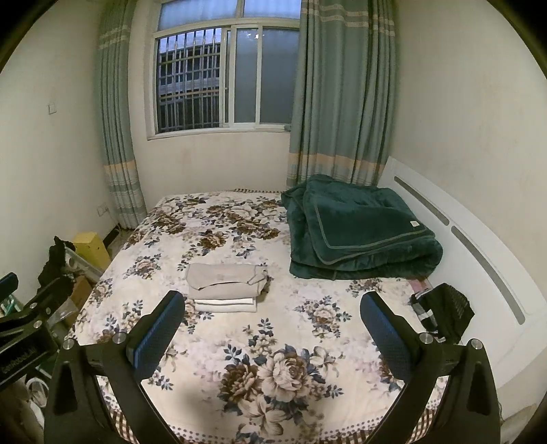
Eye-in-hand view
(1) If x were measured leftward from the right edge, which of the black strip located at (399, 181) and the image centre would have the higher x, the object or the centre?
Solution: the centre
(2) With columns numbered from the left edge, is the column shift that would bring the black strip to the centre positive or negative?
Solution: negative
